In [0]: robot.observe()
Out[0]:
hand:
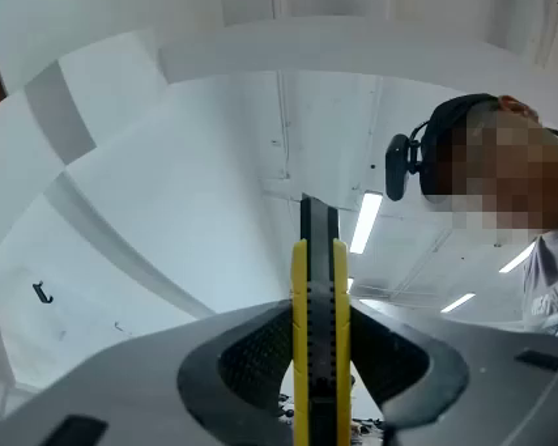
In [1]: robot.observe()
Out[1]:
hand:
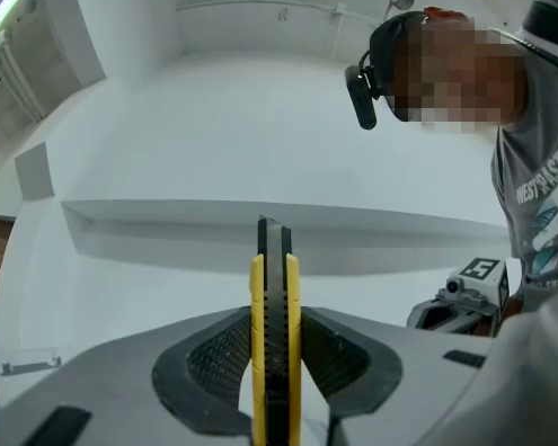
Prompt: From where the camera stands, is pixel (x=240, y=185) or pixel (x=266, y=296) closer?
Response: Pixel (x=266, y=296).

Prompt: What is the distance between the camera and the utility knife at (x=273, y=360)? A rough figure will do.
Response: The camera is 8 cm from the utility knife at (x=273, y=360).

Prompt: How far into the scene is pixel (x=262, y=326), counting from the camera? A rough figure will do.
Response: Maybe 9 cm.

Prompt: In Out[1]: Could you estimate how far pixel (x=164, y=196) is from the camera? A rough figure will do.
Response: Roughly 38 cm.

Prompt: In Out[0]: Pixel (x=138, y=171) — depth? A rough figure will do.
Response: Its depth is about 107 cm.

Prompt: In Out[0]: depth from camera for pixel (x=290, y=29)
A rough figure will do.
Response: The camera is 57 cm from pixel (x=290, y=29).

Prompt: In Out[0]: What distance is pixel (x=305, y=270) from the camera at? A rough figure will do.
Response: About 10 cm.

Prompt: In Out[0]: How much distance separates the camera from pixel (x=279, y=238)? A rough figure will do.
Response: About 363 cm from the camera.

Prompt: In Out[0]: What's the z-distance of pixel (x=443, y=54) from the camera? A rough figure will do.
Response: It's roughly 42 cm from the lens.

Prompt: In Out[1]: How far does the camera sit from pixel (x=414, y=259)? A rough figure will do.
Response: Approximately 50 cm.

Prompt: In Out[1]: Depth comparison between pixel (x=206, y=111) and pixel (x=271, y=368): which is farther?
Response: Pixel (x=206, y=111), it's more distant.

